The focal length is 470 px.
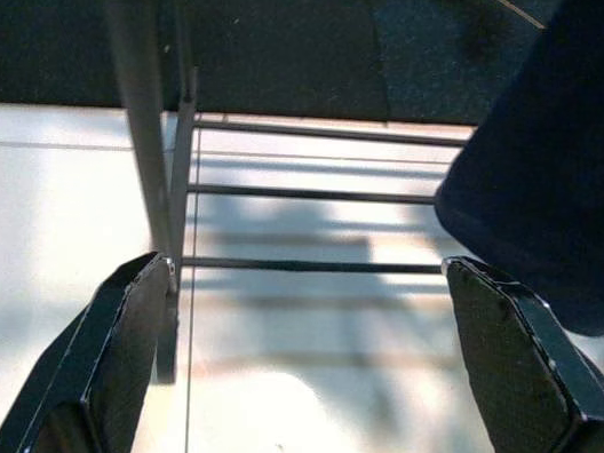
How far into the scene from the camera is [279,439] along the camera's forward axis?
64.0 centimetres

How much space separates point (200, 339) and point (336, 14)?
0.74m

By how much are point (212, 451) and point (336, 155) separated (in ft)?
1.74

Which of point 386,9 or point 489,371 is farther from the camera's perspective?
point 386,9

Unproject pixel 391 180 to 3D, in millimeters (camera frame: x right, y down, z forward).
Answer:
(165, -86, 856)

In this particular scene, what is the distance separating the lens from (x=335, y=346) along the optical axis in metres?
0.70

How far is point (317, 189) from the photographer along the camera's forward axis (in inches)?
32.10

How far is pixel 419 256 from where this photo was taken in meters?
0.80

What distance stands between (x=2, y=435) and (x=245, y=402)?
0.63m

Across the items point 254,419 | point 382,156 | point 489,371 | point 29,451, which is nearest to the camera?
point 29,451

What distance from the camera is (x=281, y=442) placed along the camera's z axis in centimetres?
63.9

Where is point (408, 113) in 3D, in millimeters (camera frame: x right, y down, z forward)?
(212, -224, 918)

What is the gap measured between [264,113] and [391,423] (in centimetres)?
56.3

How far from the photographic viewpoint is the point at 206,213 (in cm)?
76.6

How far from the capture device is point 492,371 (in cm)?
9.2

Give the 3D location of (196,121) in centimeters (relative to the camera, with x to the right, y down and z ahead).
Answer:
(-18.6, -18.3, 79.4)

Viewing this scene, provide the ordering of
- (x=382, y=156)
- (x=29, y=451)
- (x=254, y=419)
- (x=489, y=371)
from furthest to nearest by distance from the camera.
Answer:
(x=382, y=156) > (x=254, y=419) > (x=489, y=371) > (x=29, y=451)

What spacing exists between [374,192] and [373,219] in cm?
5.0

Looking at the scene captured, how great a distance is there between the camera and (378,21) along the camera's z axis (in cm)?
100.9

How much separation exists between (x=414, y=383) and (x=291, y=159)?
0.42 meters

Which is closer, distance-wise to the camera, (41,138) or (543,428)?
(543,428)

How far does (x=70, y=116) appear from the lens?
2.594 feet

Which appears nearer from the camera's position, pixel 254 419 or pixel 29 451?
pixel 29 451
